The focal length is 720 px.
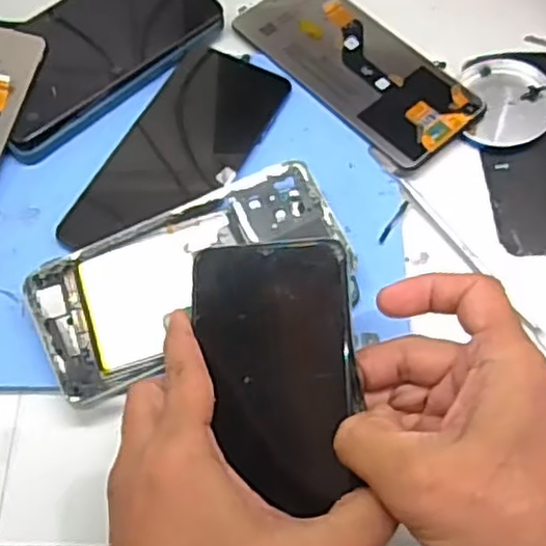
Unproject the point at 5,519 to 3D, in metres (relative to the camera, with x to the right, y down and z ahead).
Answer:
(-0.130, 0.120, 0.357)

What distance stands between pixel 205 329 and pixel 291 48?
0.223 m

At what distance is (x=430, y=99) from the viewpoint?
443 mm

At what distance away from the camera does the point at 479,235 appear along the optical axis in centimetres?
41.0

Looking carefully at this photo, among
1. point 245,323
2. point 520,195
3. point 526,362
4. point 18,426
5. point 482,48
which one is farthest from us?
point 482,48

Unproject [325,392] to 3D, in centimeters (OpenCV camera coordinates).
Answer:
(2.3, 5.3, 32.0)

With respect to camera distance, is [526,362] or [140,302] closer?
[526,362]

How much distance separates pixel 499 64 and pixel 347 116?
0.356 ft

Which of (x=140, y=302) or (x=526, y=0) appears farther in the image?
(x=526, y=0)

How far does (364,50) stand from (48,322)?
10.28 inches

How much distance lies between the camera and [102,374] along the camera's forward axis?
0.367 metres

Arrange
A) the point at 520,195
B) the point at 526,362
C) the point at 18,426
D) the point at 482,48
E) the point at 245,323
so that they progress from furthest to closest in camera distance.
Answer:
the point at 482,48 → the point at 520,195 → the point at 18,426 → the point at 245,323 → the point at 526,362

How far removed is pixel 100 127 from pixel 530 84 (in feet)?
0.879

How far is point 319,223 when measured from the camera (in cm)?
38.9

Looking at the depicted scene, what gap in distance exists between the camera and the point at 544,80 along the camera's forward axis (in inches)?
17.47

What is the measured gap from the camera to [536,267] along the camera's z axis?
40.2cm

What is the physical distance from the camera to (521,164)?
430 millimetres

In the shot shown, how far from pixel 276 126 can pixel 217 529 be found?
10.25 inches

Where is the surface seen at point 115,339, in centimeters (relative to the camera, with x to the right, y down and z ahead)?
(-8.1, 3.4, 37.5)

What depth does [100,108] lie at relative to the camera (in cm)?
44.3

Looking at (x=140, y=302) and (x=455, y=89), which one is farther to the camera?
(x=455, y=89)

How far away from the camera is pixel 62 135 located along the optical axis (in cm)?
43.9

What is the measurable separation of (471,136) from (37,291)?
0.268 m
